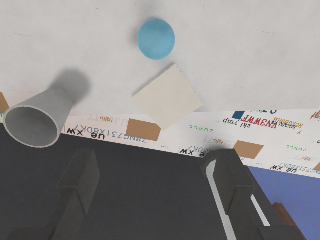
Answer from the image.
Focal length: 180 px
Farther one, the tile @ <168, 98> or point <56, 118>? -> The tile @ <168, 98>.
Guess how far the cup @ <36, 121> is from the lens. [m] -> Approximately 0.313 metres.
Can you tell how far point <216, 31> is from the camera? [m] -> Approximately 0.295 metres.
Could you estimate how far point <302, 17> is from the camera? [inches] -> Approximately 11.5 inches.
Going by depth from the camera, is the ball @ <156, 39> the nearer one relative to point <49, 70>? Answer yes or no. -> Yes.
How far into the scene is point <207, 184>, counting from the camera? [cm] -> Approximately 76.2 centimetres.
